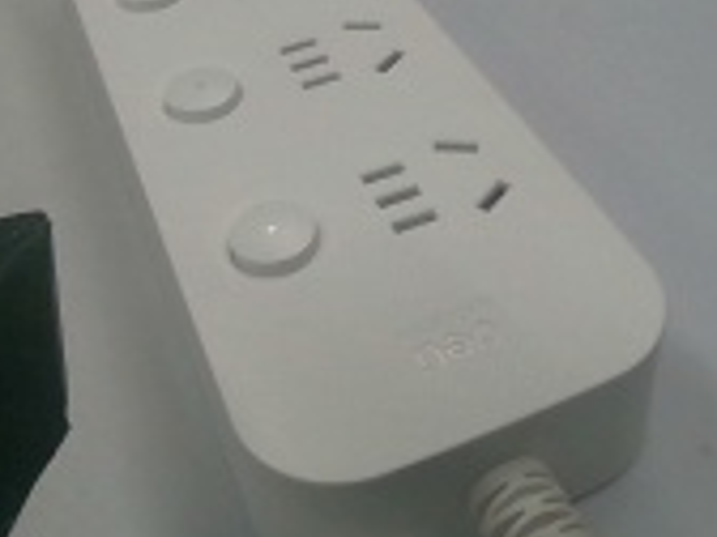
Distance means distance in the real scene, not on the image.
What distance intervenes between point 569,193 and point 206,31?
8.4cm

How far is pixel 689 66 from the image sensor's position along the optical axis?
0.740 ft

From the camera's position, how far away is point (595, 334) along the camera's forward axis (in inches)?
5.31

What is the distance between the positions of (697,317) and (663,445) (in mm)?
29

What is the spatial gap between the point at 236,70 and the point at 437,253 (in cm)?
6.2

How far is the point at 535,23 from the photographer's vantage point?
240mm

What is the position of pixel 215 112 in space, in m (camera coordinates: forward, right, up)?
(0.171, -0.027, 0.029)

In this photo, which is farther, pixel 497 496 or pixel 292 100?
pixel 292 100

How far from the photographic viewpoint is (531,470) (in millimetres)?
132

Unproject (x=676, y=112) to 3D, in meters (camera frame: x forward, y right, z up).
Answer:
(0.214, 0.073, 0.036)

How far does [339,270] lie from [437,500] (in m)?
0.037

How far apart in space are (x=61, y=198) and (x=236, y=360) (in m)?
0.089

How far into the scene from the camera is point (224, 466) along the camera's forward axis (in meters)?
0.160

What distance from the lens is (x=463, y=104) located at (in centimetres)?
17.0

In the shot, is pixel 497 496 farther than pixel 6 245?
Yes

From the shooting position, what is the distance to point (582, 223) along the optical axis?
0.149 m

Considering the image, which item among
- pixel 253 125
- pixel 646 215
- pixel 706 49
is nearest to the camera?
pixel 253 125

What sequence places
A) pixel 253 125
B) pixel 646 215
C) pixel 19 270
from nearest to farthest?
pixel 19 270 → pixel 253 125 → pixel 646 215

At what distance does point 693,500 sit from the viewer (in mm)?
152

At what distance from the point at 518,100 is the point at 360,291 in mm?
97

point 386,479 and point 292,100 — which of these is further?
point 292,100

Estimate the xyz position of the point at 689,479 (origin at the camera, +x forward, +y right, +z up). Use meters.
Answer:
(0.155, 0.054, -0.034)

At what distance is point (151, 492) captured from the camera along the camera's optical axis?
0.515 ft
